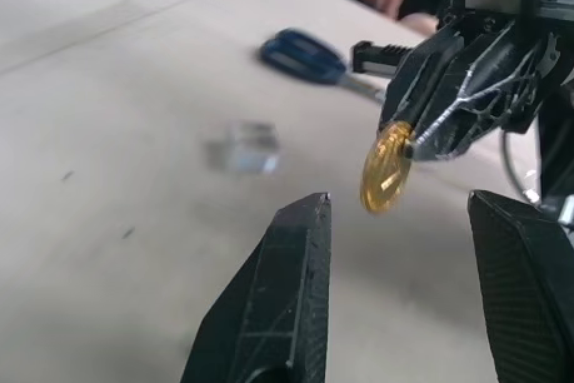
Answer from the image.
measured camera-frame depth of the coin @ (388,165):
12.1 centimetres
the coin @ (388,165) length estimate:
2.4 centimetres
